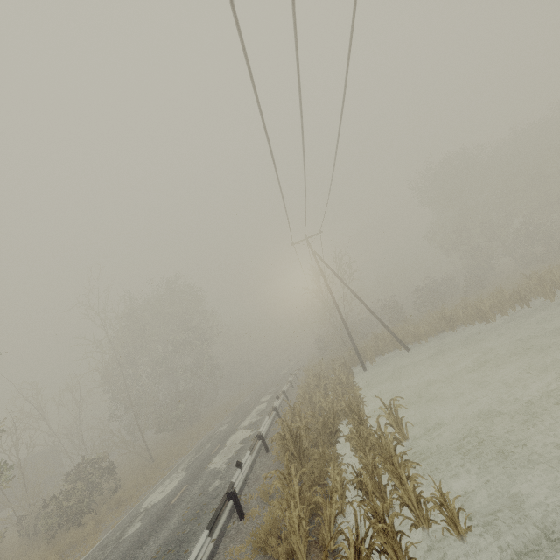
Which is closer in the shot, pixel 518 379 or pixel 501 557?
pixel 501 557

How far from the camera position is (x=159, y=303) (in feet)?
114

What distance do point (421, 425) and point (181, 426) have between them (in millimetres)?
32357

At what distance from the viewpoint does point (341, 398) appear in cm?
1329

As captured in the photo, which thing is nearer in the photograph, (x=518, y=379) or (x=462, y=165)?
(x=518, y=379)

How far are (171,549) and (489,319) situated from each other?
22.5 m

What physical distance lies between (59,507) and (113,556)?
9167mm

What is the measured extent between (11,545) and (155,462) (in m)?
9.41

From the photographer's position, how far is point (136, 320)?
3178 cm

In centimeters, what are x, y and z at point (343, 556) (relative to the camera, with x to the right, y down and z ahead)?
(110, 481, 486)

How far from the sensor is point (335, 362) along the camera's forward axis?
2536cm

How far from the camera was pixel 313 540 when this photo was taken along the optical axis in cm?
690

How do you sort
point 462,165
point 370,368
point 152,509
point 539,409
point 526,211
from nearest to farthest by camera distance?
point 539,409, point 152,509, point 370,368, point 462,165, point 526,211

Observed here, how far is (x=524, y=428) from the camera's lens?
8.18 m

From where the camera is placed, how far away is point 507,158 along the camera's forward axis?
34.8m

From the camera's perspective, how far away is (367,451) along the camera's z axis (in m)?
9.43

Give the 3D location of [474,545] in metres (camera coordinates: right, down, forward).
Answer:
(3.86, 5.27, 5.56)

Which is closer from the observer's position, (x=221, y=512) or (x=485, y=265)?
(x=221, y=512)

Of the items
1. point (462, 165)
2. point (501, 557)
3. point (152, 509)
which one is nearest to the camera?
point (501, 557)

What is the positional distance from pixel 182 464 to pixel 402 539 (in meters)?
17.0

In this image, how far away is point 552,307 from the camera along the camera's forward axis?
1656 centimetres
